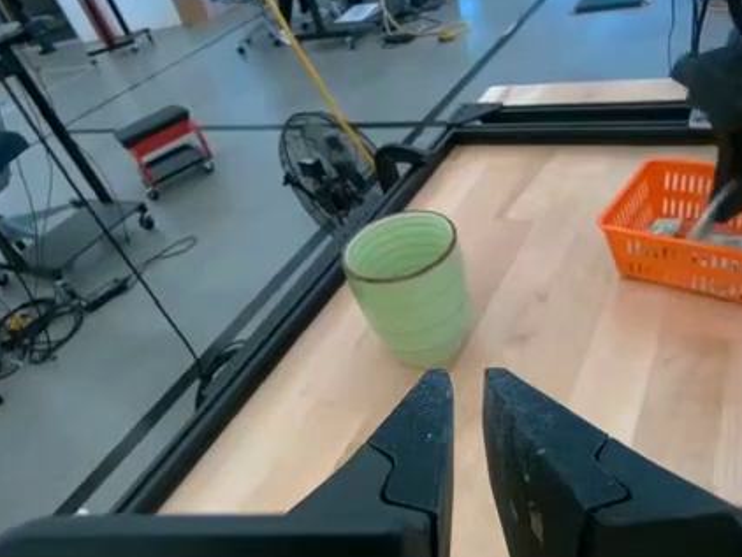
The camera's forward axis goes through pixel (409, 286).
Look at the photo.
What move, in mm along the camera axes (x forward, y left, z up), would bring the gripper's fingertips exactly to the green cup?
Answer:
(341, 16, 43)
